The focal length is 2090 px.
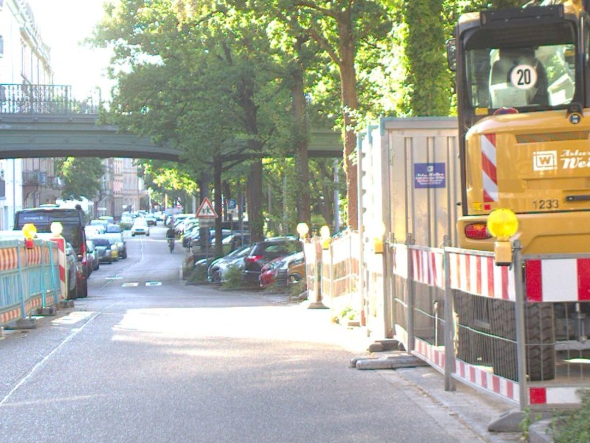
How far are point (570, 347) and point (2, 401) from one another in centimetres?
418

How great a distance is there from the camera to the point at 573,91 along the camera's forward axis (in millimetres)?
15906

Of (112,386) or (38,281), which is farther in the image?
(38,281)

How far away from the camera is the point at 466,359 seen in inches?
581

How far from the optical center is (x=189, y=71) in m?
59.6

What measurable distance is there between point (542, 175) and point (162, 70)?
43514mm

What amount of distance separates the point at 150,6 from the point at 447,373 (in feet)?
113

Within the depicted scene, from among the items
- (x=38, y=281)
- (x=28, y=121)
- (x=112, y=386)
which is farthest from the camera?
(x=28, y=121)

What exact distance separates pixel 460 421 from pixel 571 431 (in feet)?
5.71

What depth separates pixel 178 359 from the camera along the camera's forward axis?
18.9 m

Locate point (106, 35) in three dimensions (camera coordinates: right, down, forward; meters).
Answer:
(-4.60, -4.50, 50.78)

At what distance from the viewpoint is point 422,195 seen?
68.6ft

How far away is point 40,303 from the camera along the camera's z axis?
25747 mm

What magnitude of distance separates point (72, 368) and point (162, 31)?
1681 inches

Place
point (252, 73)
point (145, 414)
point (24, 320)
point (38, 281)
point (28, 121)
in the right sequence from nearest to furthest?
point (145, 414) < point (24, 320) < point (38, 281) < point (252, 73) < point (28, 121)

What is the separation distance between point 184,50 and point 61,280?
75.5 feet

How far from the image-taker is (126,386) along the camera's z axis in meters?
15.9

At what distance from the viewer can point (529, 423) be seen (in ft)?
39.6

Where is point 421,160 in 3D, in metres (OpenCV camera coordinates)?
(1.26, -0.60, 20.90)

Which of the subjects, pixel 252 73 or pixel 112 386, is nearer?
pixel 112 386

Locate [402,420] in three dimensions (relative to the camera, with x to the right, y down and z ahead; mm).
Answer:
(670, 1234, 13086)

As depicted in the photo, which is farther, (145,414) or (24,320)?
(24,320)

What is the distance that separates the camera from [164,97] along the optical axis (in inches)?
2618
